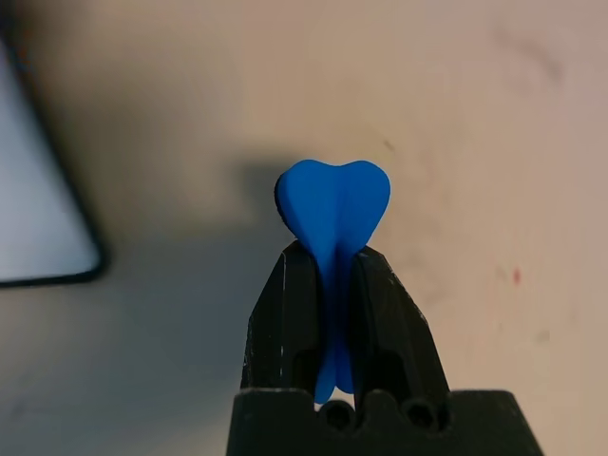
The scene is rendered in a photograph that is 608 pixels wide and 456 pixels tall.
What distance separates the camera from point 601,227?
14.9 cm

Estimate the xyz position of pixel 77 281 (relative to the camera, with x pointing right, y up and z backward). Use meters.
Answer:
(-0.091, -0.023, -0.153)

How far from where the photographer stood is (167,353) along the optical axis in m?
0.15

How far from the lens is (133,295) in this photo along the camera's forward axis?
0.491 feet

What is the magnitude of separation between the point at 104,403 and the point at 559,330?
0.18 metres

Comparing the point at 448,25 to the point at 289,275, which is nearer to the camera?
the point at 289,275

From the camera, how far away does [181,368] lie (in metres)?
0.15

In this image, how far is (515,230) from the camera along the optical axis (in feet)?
0.49

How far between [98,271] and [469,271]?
0.15m

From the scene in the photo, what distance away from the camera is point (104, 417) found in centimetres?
14.6

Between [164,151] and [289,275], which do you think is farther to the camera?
[164,151]

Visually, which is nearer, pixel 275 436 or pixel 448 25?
pixel 275 436

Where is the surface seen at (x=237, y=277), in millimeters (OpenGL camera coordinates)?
(-24, -20, -149)

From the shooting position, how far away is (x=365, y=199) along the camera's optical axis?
4.36 inches

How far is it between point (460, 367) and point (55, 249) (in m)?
0.16

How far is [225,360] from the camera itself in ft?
0.48

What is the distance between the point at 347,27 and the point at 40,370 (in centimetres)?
19.0
